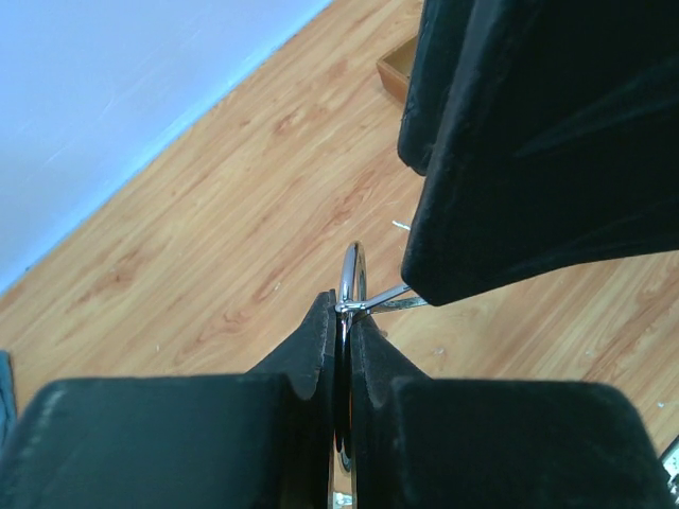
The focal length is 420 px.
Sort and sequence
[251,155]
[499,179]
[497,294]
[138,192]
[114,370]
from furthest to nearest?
[138,192]
[251,155]
[114,370]
[497,294]
[499,179]

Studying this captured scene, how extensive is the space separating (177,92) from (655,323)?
0.692 meters

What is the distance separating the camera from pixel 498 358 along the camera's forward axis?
36.7 centimetres

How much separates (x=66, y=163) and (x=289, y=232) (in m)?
0.383

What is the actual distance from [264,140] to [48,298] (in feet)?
1.282

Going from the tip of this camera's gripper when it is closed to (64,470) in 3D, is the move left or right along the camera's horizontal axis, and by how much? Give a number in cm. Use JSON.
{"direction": "left", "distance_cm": 2.0}

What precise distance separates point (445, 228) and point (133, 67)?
676 mm

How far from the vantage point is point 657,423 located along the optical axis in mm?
311

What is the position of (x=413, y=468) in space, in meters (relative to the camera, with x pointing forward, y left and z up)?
(0.030, -0.005, -0.015)

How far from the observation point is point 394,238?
1.500 ft

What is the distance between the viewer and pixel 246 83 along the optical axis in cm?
67.3

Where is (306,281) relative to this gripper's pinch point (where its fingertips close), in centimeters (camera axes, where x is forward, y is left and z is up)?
(31.9, 4.4, -0.8)

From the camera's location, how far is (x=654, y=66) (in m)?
0.048

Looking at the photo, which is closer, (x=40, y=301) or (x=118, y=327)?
(x=118, y=327)

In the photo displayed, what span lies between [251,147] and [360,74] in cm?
18.8

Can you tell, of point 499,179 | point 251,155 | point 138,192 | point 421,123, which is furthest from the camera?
point 138,192

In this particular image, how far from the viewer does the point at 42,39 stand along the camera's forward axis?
1.692 ft

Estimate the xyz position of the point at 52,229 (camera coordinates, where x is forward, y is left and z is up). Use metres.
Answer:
(0.654, 0.469, 0.046)

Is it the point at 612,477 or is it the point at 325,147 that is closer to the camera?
the point at 612,477

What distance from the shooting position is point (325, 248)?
48.0cm

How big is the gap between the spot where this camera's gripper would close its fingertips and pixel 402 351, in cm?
26.4

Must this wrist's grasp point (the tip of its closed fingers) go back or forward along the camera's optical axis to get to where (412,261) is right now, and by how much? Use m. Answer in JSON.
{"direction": "back", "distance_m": 0.071}

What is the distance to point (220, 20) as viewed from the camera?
0.632 metres

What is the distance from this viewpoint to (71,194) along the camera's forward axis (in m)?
0.644

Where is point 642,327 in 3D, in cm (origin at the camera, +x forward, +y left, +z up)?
(34.3, -24.8, -5.7)

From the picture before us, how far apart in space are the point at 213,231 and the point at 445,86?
1.621 feet

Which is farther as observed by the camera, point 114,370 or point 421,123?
point 114,370
